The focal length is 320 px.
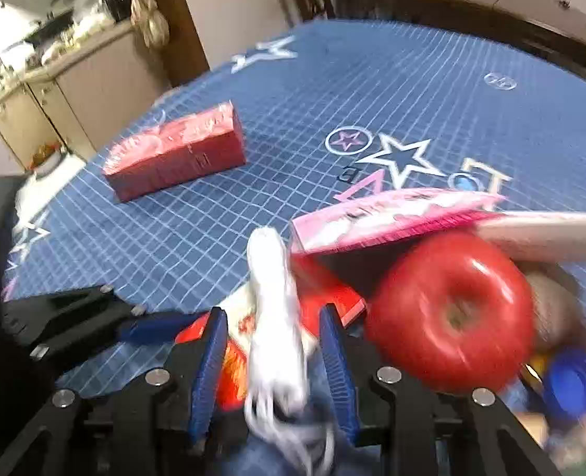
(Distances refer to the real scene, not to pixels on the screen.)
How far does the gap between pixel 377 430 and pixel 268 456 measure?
100 millimetres

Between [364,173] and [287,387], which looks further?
[364,173]

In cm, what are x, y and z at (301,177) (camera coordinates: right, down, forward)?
(0.7, -4.9, 25.7)

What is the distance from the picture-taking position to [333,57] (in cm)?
40.1

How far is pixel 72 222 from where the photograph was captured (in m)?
0.288

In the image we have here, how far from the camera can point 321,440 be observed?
12.1 cm

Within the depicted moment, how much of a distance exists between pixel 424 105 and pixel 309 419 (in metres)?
0.305

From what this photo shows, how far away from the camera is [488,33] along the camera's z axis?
60.8cm

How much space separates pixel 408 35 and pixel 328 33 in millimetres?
138

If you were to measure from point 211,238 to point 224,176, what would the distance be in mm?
70

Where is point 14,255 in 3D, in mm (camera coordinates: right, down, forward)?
(-331, 20, 273)

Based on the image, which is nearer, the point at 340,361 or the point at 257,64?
the point at 340,361

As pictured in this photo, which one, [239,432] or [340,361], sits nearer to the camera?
[340,361]

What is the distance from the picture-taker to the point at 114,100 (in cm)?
122.2

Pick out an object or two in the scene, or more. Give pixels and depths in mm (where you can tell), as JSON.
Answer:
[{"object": "blue cap", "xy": [572, 382]}, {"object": "mask", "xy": [277, 338], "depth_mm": 123}]

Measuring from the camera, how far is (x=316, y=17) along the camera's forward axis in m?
1.454

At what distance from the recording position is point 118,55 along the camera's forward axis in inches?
44.24

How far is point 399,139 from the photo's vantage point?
0.265 meters
